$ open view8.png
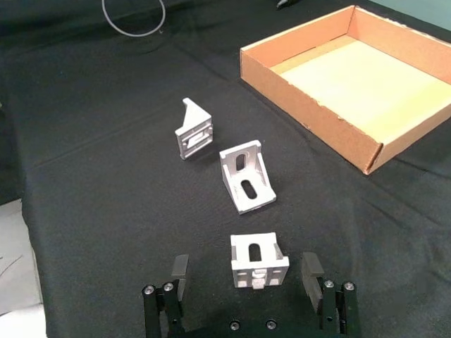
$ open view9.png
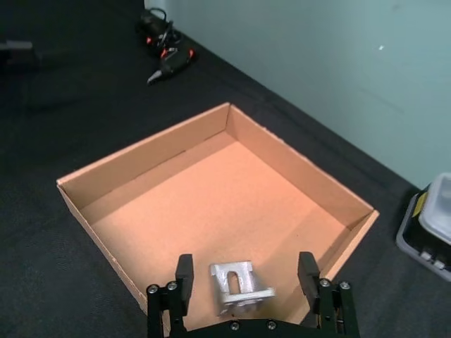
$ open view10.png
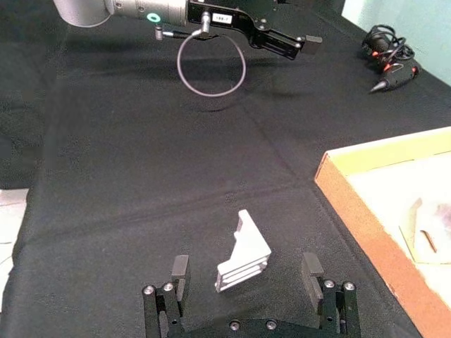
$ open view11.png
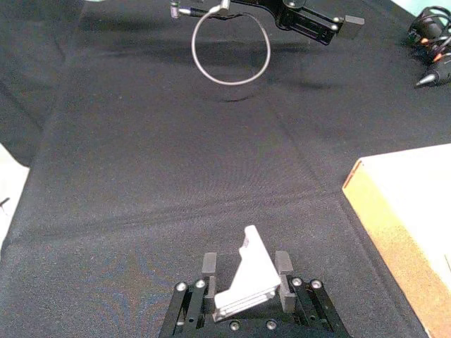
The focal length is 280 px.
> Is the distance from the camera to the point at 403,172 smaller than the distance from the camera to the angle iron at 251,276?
nope
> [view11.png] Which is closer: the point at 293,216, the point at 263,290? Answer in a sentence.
I'd say the point at 263,290.
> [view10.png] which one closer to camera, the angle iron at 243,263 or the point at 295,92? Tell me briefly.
The angle iron at 243,263.
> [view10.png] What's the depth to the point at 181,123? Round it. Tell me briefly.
Somewhere near 34cm.
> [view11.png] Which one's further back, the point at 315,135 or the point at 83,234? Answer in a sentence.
That would be the point at 315,135.
